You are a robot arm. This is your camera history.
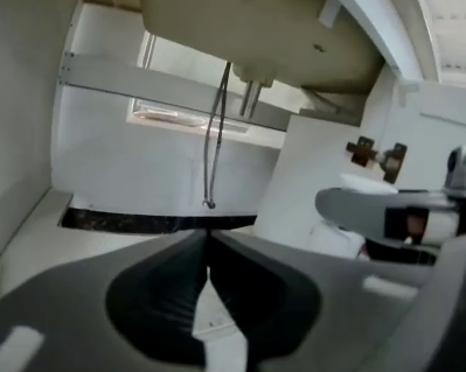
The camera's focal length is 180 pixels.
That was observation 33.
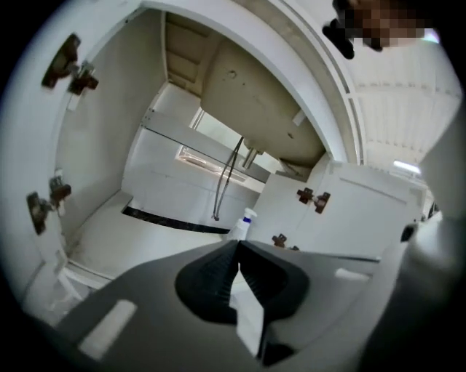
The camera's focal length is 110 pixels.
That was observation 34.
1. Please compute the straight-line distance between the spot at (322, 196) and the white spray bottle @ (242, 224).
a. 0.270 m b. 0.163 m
a
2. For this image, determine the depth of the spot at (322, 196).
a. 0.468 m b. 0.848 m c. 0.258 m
c
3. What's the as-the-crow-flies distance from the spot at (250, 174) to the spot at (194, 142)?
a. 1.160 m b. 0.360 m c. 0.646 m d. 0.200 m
b
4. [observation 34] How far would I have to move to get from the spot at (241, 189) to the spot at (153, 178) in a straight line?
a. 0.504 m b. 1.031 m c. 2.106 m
a
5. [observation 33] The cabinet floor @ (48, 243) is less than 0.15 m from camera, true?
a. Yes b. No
b
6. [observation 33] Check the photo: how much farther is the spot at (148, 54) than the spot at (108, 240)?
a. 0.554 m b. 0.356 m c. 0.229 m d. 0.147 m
d
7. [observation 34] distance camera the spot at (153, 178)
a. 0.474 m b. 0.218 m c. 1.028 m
a
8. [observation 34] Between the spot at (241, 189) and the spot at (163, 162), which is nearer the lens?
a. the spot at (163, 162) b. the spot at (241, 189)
a
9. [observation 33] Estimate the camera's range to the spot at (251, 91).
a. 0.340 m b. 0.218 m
a
